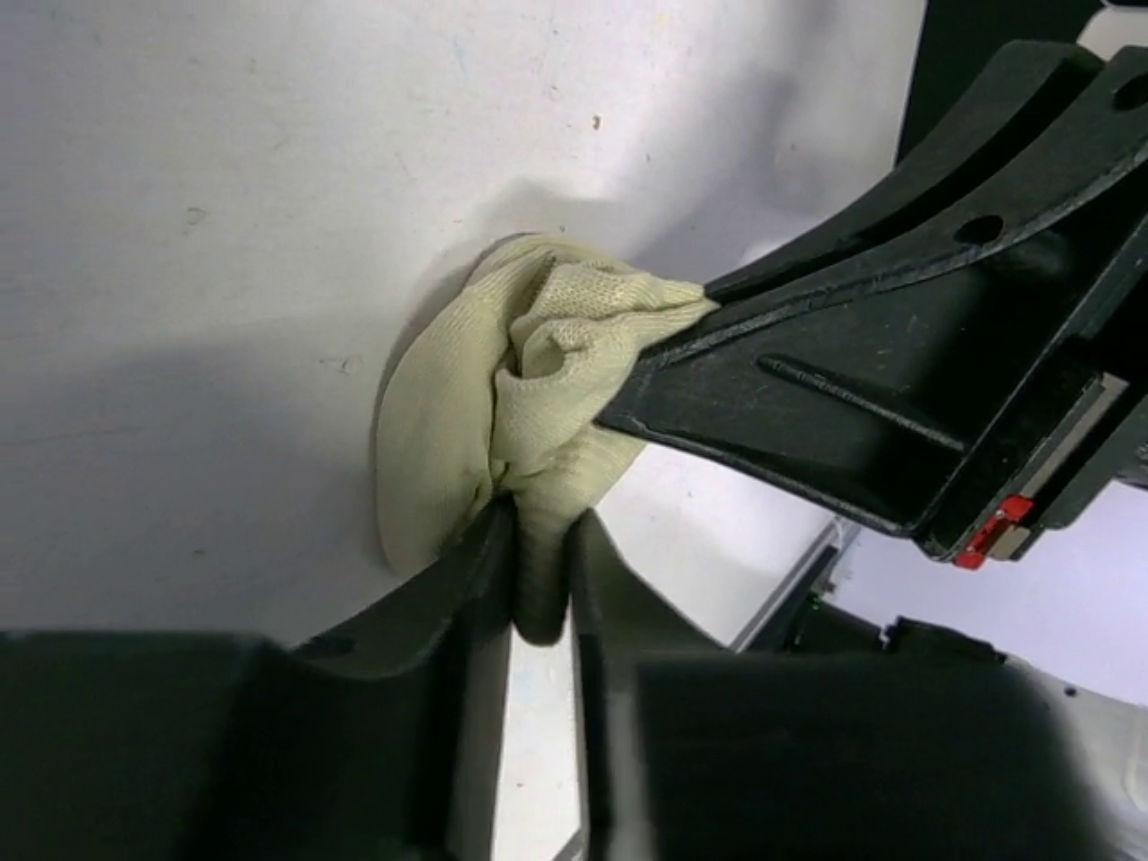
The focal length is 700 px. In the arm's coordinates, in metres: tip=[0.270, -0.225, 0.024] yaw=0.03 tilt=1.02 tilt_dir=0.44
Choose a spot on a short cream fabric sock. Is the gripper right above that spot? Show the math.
Short cream fabric sock: pixel (492, 399)
Going straight down, the gripper lands at: (481, 491)
Offset right in the picture ≈ -0.009 m
Offset up in the picture ≈ 0.031 m
Picture right, in the arm's axes = (cos(yaw), sin(yaw)) = (cos(0.03), sin(0.03)) = (1.000, 0.030)
Picture up, in the arm's axes = (-sin(yaw), cos(yaw)) = (-0.030, 1.000)
Move = offset right × picture right + offset up × picture up = -0.009 × (1.000, 0.030) + 0.031 × (-0.030, 1.000) = (-0.010, 0.031) m
Target = tip + move = (0.270, -0.225) + (-0.010, 0.031) = (0.260, -0.194) m
Length of the move = √((-0.010)² + 0.031²) = 0.033 m
Lined up (within 0.02 m)? 0.033 ≥ 0.02, so no
